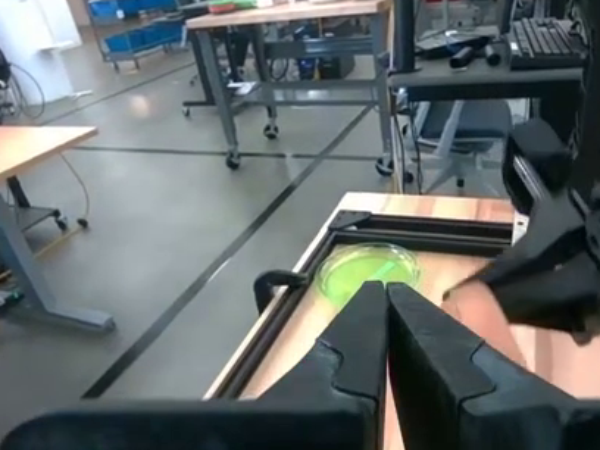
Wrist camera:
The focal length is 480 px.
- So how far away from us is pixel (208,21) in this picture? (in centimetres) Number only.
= 296.7
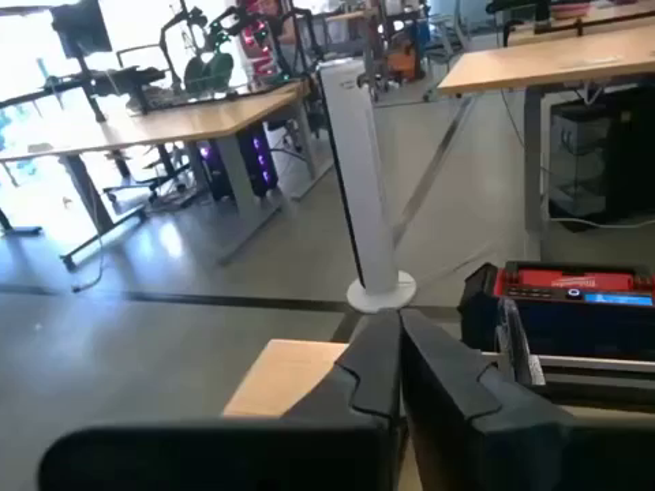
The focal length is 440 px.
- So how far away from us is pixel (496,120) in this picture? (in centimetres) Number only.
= 345.5
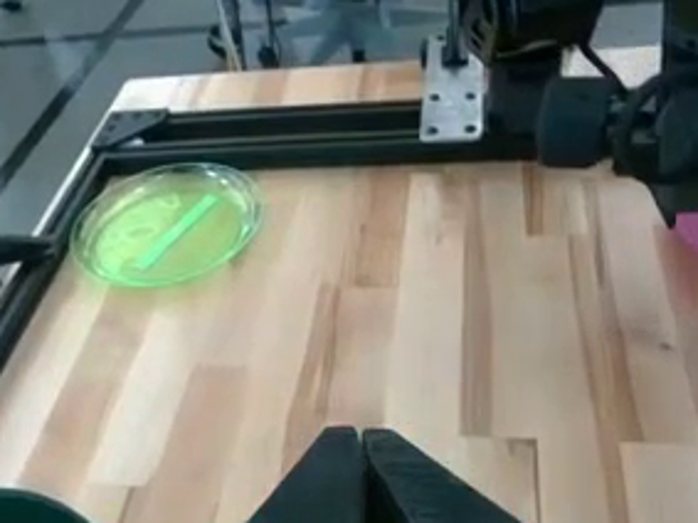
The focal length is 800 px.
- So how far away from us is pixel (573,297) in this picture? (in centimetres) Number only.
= 54.8
